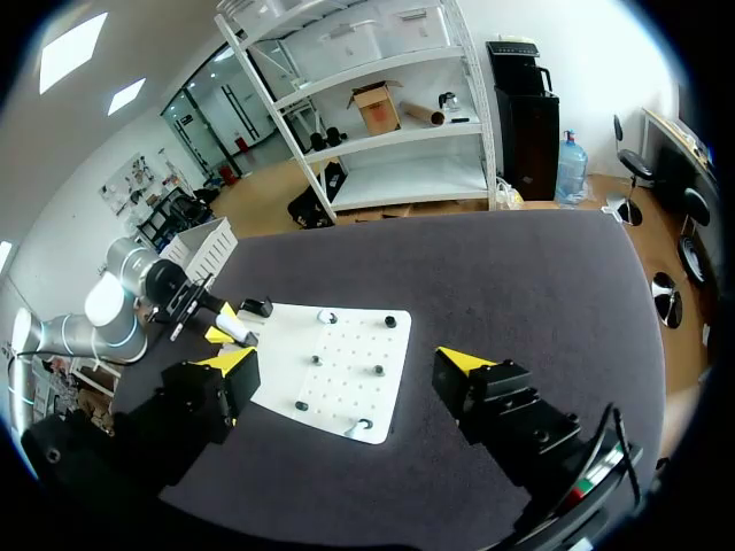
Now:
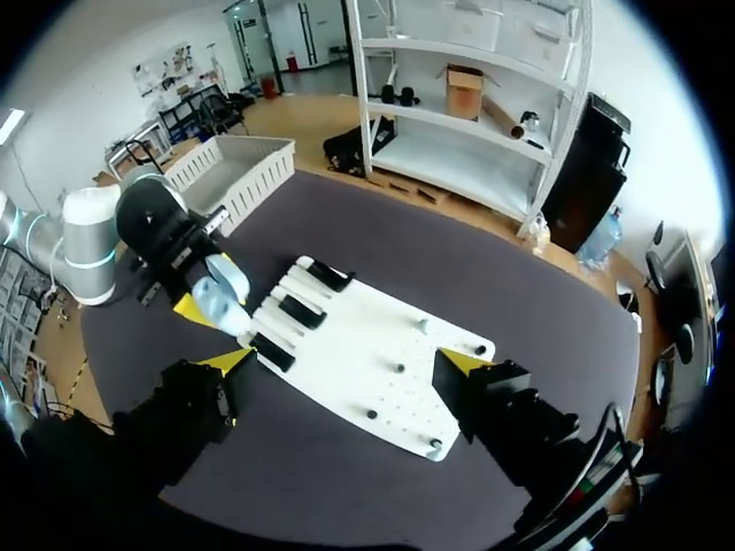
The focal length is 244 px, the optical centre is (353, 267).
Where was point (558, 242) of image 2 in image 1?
[533, 198]
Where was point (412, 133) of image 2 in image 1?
[359, 166]
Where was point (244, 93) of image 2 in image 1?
[207, 187]
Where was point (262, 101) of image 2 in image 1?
[226, 189]
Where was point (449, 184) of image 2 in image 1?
[407, 196]
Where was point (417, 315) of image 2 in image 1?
[328, 312]
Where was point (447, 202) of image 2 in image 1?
[411, 213]
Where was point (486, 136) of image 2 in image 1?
[415, 136]
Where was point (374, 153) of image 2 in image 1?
[332, 199]
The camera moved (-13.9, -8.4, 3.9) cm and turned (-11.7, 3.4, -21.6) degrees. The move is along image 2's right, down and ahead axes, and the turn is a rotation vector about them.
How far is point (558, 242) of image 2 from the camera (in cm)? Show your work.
Match in image 1: (533, 198)
Lens distortion: too large to triangulate
Depth by eye ~ 119.1 cm
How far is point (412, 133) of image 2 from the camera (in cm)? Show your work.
Match in image 1: (359, 166)
Lens distortion: too large to triangulate
Depth by eye ~ 168.8 cm
